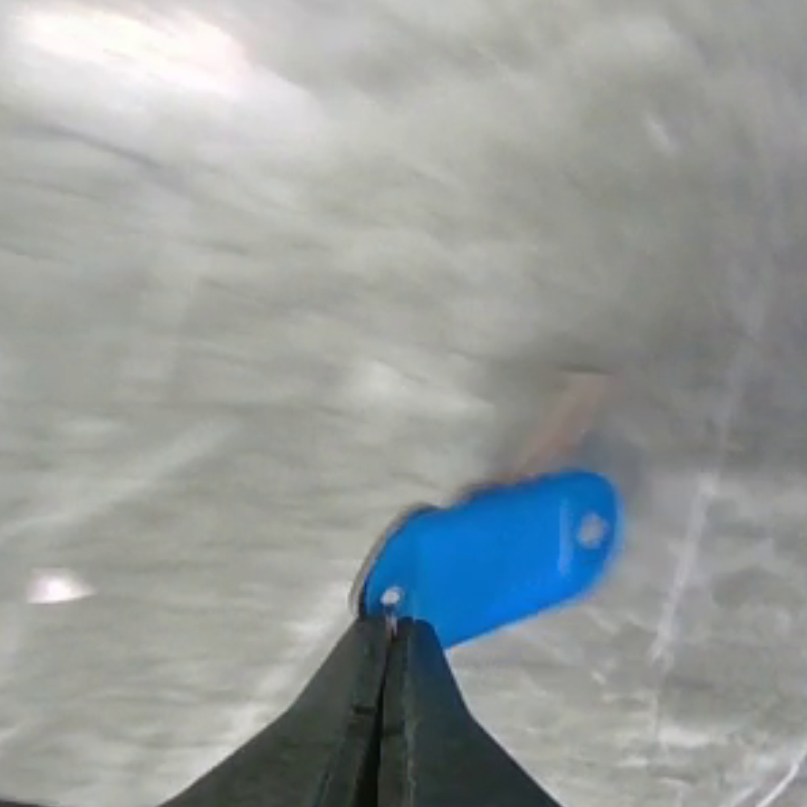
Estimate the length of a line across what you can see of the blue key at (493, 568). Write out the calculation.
Actual size ≈ 2.3 cm
Endpoints: (469, 496), (513, 624)
Apparent size = sqrt((513 - 469)^2 + (624 - 496)^2) = 135 px
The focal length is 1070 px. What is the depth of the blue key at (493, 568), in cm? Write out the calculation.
Depth = focal length * actual size / apparent size = 1070 * 2.3 / 135 = 18.2 cm
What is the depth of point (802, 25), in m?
0.134
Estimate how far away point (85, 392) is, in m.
0.177
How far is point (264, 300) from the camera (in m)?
0.164
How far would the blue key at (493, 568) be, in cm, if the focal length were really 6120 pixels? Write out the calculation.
Depth = focal length * actual size / apparent size = 6120 * 2.3 / 135 = 104.3 cm
